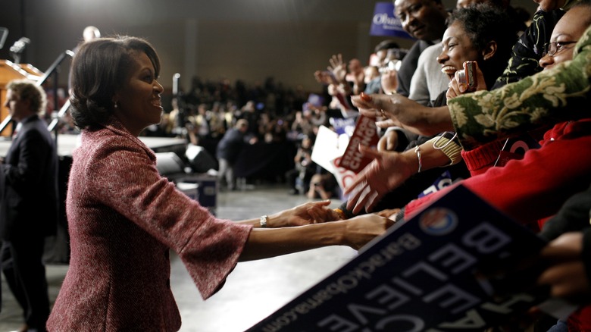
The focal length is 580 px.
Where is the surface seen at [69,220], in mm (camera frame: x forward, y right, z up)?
(1420, -556, -135)

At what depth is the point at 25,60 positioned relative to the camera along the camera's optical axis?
15758 millimetres

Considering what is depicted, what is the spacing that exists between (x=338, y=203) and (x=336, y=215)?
7612 mm

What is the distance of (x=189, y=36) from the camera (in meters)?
16.6

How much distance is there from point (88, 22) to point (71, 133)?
23.1 feet

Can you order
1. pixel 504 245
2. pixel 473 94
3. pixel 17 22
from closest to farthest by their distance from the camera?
pixel 504 245
pixel 473 94
pixel 17 22

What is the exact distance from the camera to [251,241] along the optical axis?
1.18 metres

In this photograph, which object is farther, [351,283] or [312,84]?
[312,84]

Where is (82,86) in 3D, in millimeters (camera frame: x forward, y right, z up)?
(1457, -536, 200)

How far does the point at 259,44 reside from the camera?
1661cm

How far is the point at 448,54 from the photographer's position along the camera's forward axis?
5.65ft

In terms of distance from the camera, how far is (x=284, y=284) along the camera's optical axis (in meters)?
4.73

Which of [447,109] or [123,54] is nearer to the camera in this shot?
[447,109]

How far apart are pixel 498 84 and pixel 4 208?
3.12 meters

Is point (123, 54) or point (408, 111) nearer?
point (408, 111)

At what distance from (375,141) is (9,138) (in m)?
4.84

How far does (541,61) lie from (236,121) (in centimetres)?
1109

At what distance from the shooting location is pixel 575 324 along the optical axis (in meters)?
1.23

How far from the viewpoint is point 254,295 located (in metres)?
4.45

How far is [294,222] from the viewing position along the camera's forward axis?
5.00ft

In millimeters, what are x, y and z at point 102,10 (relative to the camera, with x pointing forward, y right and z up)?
(15945, -5321, 4276)

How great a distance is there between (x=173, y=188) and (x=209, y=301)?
3.20 metres

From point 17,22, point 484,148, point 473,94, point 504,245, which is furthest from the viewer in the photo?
point 17,22
